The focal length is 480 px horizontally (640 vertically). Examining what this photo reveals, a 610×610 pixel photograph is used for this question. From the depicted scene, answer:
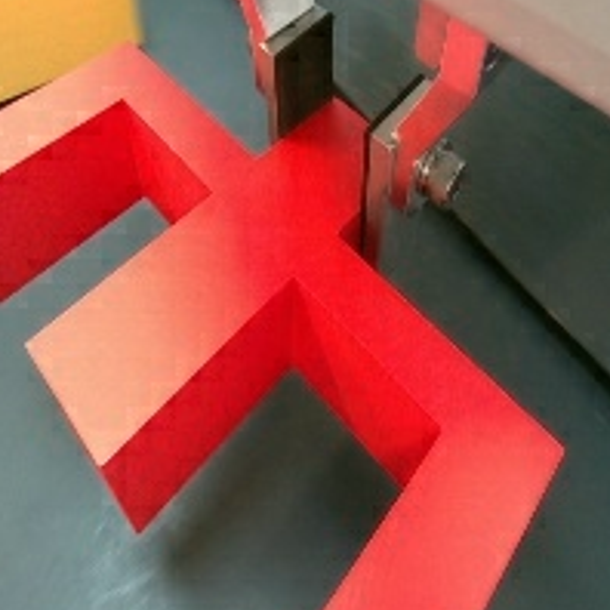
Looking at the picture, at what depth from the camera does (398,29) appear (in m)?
0.255

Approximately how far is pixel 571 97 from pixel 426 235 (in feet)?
0.253

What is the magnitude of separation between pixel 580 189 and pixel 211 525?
7.19 inches

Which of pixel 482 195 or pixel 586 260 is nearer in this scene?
pixel 586 260

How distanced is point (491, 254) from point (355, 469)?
0.106 metres

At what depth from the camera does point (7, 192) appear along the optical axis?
0.458 ft

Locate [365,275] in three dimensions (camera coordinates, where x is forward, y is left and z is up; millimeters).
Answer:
(123, -15, 6)

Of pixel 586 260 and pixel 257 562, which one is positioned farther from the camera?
pixel 586 260

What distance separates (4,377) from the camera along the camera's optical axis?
0.186 m

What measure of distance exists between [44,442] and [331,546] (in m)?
0.107

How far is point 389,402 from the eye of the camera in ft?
0.375

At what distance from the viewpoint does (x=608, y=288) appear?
0.645 ft

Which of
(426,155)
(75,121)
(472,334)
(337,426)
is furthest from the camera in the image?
(472,334)

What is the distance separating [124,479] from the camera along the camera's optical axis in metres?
0.106

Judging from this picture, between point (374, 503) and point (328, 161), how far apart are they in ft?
0.302

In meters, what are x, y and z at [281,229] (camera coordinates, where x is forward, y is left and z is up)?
(0.129, 0.006, 0.015)

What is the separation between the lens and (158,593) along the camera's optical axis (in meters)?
0.154

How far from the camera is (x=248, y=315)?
116 millimetres

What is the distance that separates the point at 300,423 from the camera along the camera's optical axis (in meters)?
0.185

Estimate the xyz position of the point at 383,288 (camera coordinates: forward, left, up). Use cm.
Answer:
(12.1, -2.0, 0.3)

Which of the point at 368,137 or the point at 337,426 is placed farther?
the point at 337,426

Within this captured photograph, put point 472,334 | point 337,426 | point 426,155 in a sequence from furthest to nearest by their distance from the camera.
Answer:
1. point 472,334
2. point 337,426
3. point 426,155

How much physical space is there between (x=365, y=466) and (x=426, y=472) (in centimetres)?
8.2
